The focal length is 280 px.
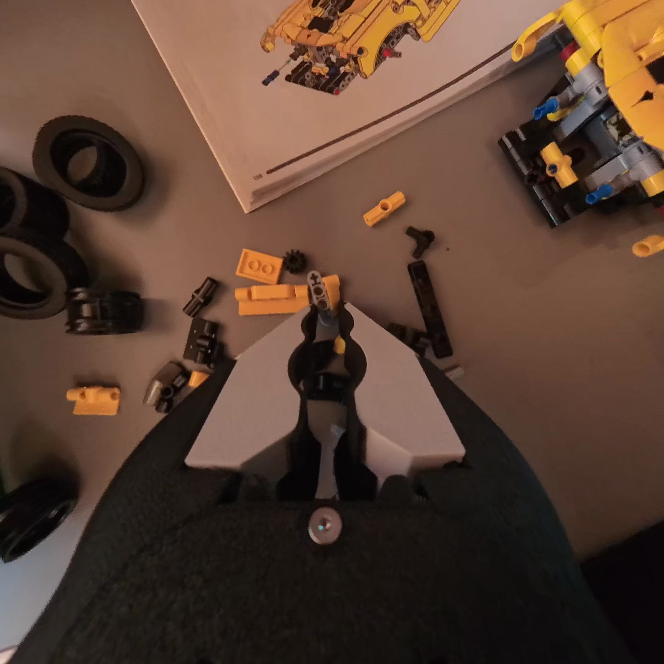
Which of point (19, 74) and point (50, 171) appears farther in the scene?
point (19, 74)

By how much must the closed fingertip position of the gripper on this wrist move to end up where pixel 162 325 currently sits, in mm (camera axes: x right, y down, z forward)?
(-98, 11, 8)

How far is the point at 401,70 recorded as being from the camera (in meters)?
0.16

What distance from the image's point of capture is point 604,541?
0.489ft

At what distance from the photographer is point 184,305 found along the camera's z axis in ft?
0.53

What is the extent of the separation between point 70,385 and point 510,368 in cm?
25.0

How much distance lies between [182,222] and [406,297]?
0.14m

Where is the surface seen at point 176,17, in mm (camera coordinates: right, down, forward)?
(-92, -186, 165)

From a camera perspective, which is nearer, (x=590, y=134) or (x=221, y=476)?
(x=221, y=476)

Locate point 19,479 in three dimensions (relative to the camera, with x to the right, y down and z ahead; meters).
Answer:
(-0.176, 0.083, 0.157)

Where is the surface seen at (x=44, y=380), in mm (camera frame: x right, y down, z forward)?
(-165, 28, 160)

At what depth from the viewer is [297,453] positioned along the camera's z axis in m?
0.07

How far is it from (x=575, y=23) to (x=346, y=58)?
108 millimetres

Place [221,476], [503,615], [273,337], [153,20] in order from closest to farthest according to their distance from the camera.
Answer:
[503,615], [221,476], [273,337], [153,20]

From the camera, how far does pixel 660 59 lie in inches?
4.37

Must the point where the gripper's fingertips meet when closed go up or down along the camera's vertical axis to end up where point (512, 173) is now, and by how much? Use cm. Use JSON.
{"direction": "up", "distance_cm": 7.7}

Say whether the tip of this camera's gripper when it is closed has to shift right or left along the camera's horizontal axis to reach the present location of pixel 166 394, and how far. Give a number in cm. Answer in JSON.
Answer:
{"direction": "left", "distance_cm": 9.1}

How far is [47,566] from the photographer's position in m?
0.15

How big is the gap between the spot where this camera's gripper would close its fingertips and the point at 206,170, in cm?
11.1

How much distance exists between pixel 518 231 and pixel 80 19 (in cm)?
29.3

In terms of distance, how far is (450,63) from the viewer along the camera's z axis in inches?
6.24

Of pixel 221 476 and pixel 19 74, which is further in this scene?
pixel 19 74

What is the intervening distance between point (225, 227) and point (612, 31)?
0.628 feet

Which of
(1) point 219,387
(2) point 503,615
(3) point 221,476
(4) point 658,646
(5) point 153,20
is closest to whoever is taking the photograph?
(2) point 503,615

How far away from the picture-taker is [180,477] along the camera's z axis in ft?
0.20

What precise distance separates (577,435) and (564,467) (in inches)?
0.73

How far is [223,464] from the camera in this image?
0.06 m
